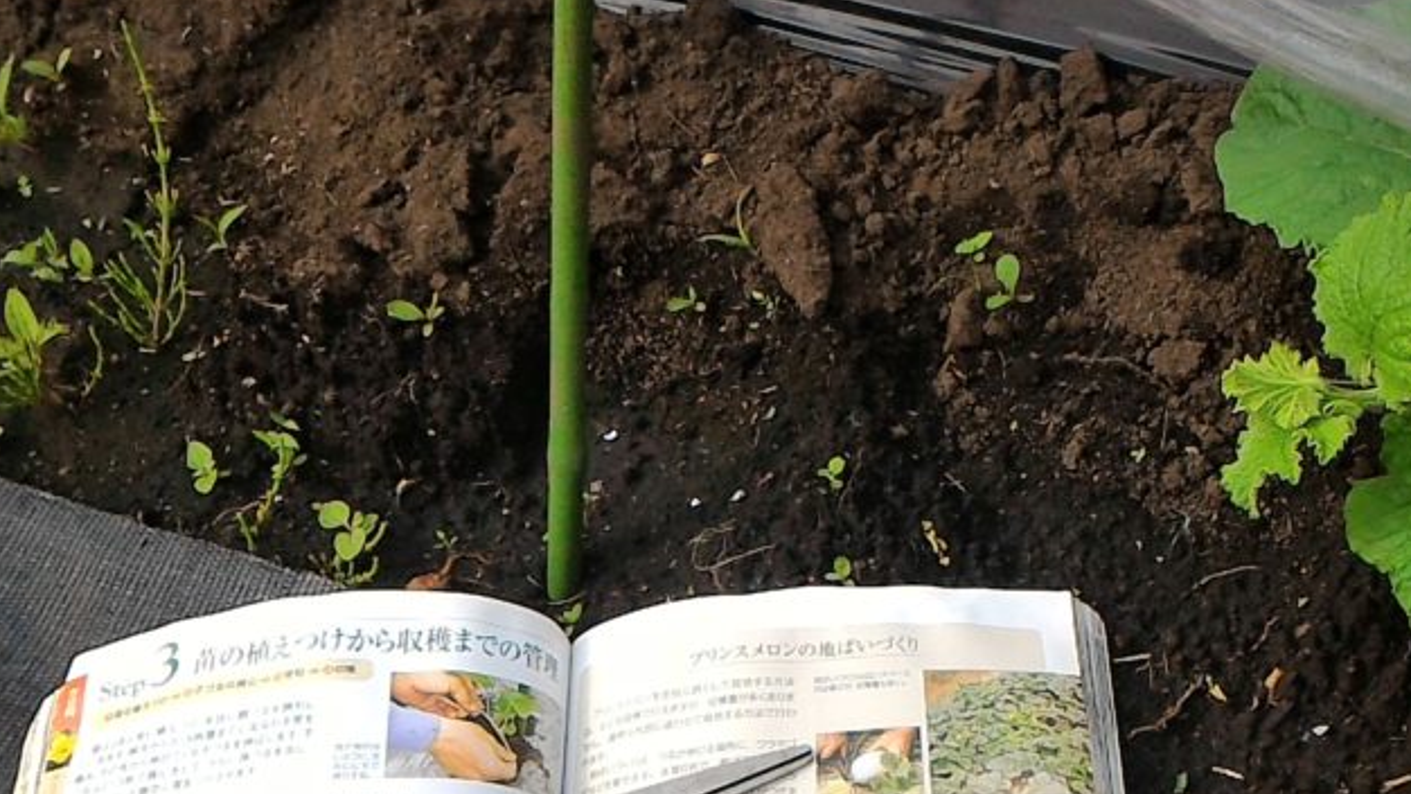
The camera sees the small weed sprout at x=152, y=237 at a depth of 91.2 centimetres.
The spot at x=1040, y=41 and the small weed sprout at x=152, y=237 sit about 32.6 centimetres from each other.
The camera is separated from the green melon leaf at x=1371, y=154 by 84.3 centimetres.
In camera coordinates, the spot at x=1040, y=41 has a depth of 93.8 centimetres.
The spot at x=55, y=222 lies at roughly 92.6 centimetres from the camera.
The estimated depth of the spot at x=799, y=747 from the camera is 79.3 centimetres.
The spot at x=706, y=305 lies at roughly 90.2 centimetres from the camera.
